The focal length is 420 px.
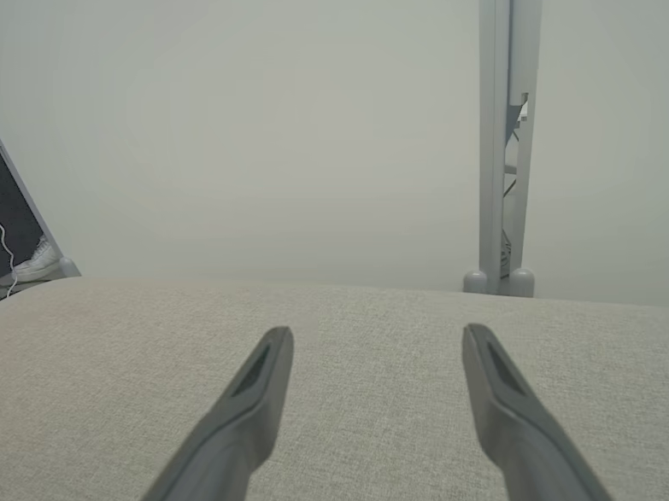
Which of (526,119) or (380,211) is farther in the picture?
(380,211)

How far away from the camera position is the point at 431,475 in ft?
0.71

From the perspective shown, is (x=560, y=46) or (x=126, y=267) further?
(x=126, y=267)

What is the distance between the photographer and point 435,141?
24.69 inches

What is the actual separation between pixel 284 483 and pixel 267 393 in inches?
7.22

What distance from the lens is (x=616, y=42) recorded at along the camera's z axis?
498 millimetres

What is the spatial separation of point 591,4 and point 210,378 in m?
0.58

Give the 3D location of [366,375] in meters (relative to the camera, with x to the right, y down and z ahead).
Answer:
(0.023, 0.093, 0.305)

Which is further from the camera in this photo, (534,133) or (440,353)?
(534,133)

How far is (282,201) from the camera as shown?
776 millimetres

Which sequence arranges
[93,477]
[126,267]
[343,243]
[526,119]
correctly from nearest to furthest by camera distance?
[93,477] → [526,119] → [343,243] → [126,267]

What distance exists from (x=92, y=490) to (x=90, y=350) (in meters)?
0.18

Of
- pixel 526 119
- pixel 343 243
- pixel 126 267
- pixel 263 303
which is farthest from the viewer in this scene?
pixel 126 267

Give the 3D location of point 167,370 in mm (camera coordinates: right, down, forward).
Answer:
(-139, 100, 353)

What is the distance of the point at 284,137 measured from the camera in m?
0.72

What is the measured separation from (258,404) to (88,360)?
1.244 ft

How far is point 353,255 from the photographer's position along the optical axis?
770mm

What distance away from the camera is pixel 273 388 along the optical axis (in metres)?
0.09

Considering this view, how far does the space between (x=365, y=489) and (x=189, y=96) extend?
70.7cm

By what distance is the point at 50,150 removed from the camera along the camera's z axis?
93.6cm

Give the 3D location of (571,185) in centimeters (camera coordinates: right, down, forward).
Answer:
(33.4, -9.3, 58.5)

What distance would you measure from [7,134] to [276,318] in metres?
0.89

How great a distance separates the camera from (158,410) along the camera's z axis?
30.7 centimetres
